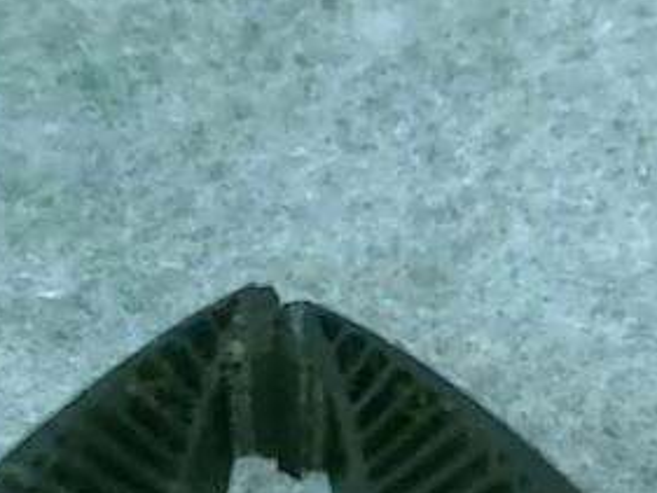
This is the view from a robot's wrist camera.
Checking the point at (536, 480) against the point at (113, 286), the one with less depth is the point at (536, 480).
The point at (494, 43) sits 12.1 cm from the camera.
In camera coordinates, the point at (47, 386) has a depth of 14.3 cm.
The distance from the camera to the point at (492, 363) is 13.9 cm.
